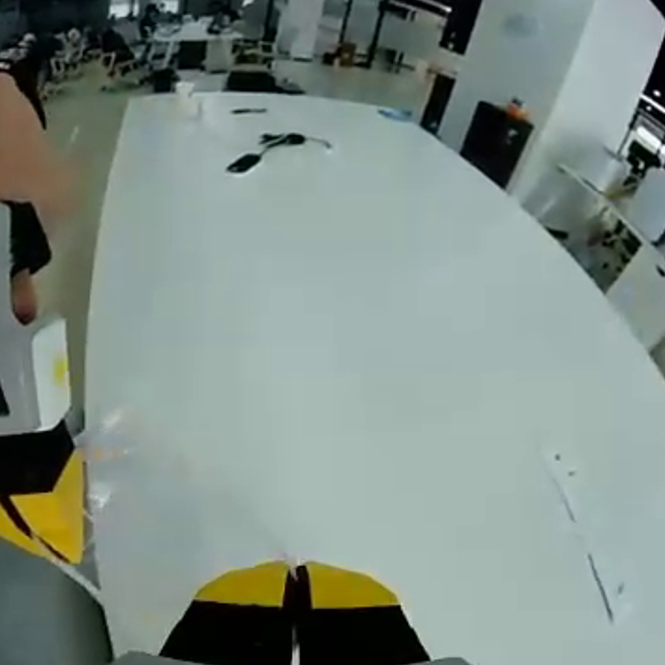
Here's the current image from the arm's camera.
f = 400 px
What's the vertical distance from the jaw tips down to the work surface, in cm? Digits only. 26
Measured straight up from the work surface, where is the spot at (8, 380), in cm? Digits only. 31
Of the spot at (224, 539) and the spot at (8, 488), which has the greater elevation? spot at (8, 488)
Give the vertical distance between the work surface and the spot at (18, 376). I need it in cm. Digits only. 31
